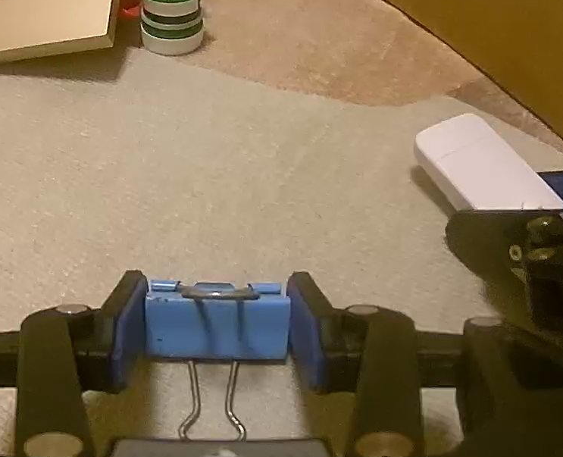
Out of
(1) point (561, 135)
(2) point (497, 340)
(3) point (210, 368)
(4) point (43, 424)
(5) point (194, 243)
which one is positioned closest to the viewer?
(4) point (43, 424)

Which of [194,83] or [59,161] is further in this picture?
[194,83]

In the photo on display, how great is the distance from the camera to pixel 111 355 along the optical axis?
0.316 ft

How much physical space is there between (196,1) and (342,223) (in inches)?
5.06

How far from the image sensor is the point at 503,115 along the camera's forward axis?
0.258 metres

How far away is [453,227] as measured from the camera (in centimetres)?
19.2

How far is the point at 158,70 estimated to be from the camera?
250mm

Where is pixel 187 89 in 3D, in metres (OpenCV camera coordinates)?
(-0.042, -0.061, 0.243)

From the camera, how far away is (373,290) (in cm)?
18.4

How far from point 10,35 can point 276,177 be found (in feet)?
0.458

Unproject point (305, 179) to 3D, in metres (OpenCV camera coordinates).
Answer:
(0.009, -0.018, 0.214)

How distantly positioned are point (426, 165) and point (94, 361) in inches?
5.88

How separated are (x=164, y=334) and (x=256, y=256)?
0.056 m

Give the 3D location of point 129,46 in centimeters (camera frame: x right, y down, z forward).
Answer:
(-7.5, -8.9, 26.0)

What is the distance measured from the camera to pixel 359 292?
18.3cm

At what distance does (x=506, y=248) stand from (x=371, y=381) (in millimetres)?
104

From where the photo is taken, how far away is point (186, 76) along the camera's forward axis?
24.9cm

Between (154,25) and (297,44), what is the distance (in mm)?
74

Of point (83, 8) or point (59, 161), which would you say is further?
point (83, 8)

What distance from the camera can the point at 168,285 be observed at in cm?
14.1

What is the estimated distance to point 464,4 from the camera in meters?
0.269

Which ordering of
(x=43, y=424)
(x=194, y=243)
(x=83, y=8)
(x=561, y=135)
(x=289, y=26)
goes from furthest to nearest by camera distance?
(x=289, y=26), (x=561, y=135), (x=83, y=8), (x=194, y=243), (x=43, y=424)

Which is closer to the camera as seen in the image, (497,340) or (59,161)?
(497,340)
